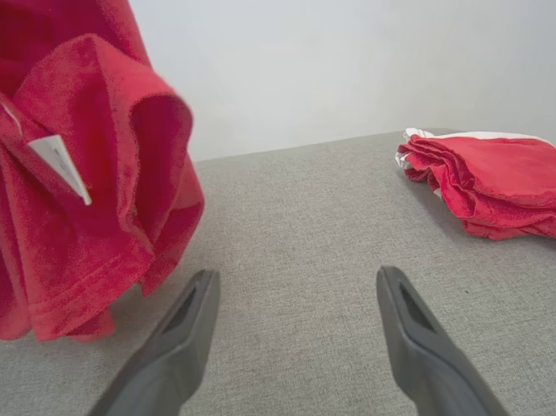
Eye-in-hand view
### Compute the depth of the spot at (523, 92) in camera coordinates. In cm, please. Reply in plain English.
69.4 centimeters from the camera.

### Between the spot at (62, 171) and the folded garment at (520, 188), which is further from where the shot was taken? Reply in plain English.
The folded garment at (520, 188), by depth.

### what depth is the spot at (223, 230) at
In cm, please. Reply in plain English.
Depth: 32.7 centimeters.

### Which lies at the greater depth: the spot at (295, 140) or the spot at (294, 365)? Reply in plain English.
The spot at (295, 140) is the farther one.

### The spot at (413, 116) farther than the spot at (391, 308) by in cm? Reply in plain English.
Around 60.8 centimeters, I think.

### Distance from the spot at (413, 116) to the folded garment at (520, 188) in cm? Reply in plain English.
It's about 46.4 centimeters.

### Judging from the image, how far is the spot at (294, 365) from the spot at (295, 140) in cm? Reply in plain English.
Somewhere around 52.9 centimeters.

